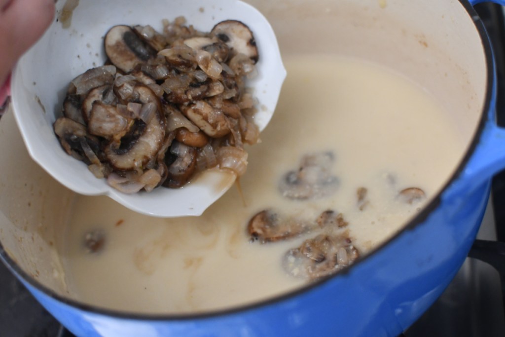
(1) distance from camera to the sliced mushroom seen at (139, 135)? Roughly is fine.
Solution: ~39 centimetres
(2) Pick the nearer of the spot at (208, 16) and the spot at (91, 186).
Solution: The spot at (91, 186)
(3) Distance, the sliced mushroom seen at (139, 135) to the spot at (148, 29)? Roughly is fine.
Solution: ~7 centimetres
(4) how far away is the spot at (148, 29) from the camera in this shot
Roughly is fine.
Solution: ~43 centimetres
